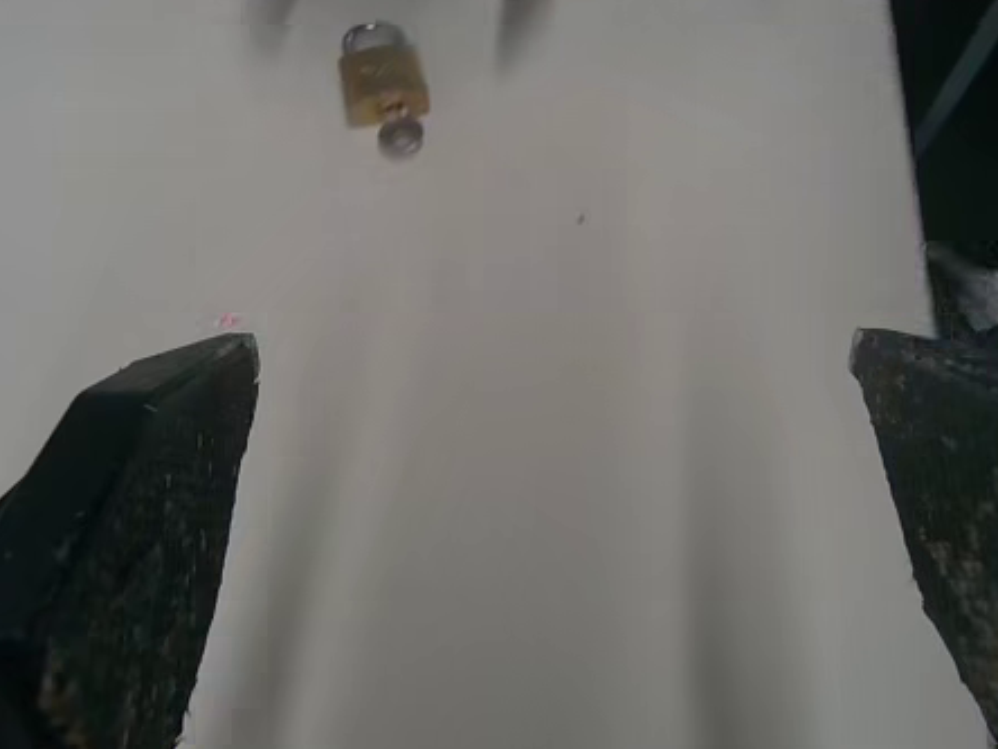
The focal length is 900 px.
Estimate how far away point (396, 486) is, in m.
0.185
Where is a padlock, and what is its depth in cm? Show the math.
Position in the image: (385, 84)
Edge pixels: (340, 80), (420, 65)
Size in pixels = sqrt((420 - 340)^2 + (80 - 65)^2) = 81 px
Actual size: about 2.3 cm
Distance = focal length * actual size / size in pixels = 900 * 2.3 / 81 = 25.6 cm
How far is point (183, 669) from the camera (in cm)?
7.7
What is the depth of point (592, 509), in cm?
18.0
